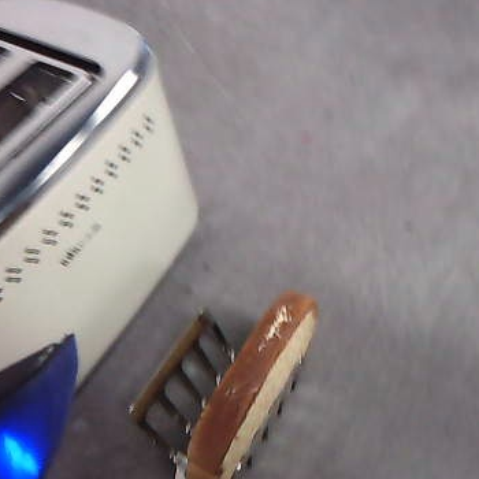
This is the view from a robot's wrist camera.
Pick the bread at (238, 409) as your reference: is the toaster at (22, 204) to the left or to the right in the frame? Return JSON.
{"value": "left"}
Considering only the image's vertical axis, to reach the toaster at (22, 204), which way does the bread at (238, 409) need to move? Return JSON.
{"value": "up"}
